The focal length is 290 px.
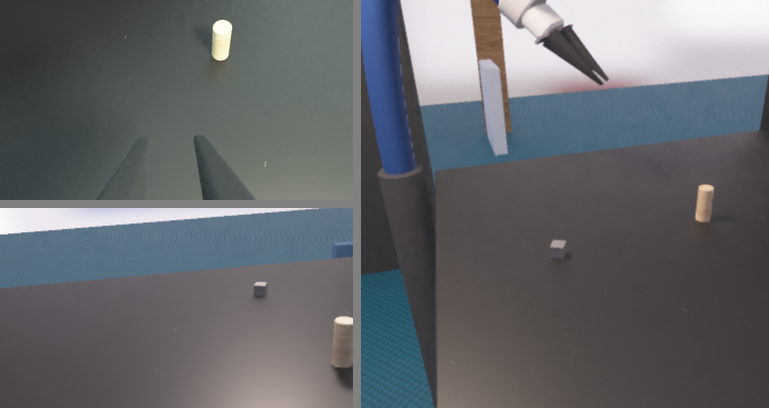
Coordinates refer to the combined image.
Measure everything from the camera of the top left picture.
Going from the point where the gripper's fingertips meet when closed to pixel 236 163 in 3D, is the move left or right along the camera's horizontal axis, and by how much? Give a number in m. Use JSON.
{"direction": "right", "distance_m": 0.071}

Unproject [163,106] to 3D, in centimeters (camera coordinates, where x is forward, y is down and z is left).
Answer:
(36.7, 0.8, 1.6)

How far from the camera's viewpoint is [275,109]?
0.352 m

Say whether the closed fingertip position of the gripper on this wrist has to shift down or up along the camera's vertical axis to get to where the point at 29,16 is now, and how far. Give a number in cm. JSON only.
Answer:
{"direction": "up", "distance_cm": 15.2}

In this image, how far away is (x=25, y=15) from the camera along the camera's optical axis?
1.507 feet

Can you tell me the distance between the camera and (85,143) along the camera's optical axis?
0.354 m

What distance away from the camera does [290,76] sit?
1.214ft

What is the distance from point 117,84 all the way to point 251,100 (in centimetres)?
17.6

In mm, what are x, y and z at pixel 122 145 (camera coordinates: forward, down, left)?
(349, 55, 65)

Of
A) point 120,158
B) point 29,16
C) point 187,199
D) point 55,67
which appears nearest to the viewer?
point 187,199

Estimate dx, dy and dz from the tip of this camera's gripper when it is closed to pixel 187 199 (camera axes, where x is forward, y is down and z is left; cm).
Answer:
(17.6, 8.9, -1.4)

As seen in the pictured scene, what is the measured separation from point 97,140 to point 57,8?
9.44 inches

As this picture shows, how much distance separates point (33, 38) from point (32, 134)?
158 millimetres

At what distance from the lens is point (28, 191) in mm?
334

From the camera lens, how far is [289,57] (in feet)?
1.255

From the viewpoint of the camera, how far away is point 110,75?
395 mm

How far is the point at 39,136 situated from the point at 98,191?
4.25 inches

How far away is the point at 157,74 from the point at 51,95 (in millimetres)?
145

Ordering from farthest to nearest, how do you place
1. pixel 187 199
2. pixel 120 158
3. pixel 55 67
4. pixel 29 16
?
pixel 29 16
pixel 55 67
pixel 120 158
pixel 187 199

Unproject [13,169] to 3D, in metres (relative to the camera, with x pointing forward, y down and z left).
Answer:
(0.347, 0.084, 0.196)

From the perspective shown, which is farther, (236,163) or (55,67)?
(55,67)

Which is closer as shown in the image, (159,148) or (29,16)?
(159,148)

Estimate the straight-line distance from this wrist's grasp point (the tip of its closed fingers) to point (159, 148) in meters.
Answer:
0.209

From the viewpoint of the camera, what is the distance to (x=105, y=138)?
35.5 centimetres

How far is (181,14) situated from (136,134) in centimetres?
19.5

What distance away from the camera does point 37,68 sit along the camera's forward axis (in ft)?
1.349
